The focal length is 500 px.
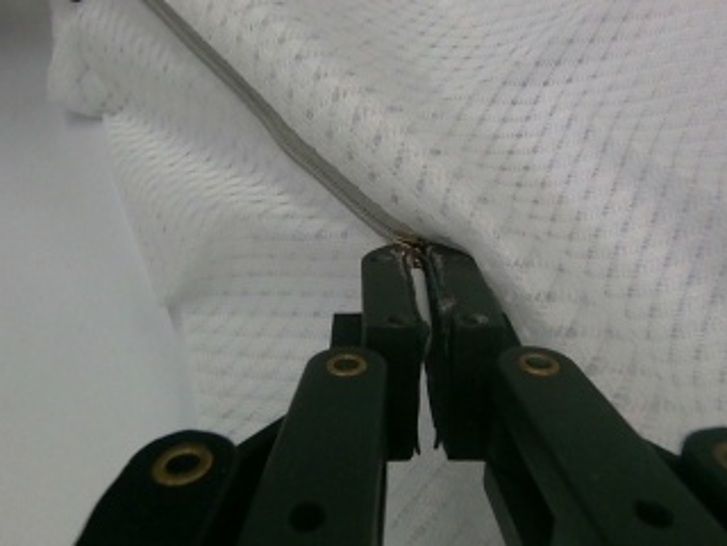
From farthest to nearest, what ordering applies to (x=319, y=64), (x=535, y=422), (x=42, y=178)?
1. (x=42, y=178)
2. (x=319, y=64)
3. (x=535, y=422)

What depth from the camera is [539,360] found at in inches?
2.82

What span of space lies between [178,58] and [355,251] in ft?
0.31

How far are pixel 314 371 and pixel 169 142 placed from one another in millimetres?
145

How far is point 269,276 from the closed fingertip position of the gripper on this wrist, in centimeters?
4.9

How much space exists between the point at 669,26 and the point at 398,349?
0.14 metres

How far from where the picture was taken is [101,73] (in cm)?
19.8

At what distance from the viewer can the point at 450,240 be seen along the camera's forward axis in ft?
0.34

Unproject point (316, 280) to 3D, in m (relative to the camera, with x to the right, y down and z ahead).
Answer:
(-0.012, 0.002, 0.134)

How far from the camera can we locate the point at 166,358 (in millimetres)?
159

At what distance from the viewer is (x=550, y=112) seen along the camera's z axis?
14.9 cm

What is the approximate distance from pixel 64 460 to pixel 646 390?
16.4 centimetres

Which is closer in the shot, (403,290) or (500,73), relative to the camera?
(403,290)

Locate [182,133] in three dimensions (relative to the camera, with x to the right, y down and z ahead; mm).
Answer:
(-64, -50, 178)

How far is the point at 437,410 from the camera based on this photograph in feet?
0.27

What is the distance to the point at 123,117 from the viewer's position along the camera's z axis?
0.665ft

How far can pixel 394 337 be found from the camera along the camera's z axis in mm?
76

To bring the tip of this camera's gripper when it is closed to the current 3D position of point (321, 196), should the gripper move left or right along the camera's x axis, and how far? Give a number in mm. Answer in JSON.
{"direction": "left", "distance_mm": 25}

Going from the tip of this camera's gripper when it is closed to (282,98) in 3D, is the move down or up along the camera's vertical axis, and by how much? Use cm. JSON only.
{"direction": "up", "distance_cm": 4.6}

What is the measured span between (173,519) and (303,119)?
0.09 metres

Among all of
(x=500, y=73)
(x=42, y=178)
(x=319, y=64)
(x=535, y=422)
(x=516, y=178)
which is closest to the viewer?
(x=535, y=422)

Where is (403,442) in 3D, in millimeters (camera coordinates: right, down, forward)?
(6, 27, 78)

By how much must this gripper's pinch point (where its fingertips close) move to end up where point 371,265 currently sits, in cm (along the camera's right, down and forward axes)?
(-1.2, -0.8, -1.7)

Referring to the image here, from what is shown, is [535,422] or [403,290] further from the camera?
[403,290]

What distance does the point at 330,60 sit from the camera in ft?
0.36

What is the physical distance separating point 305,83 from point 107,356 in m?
0.12

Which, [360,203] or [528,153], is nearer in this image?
[360,203]
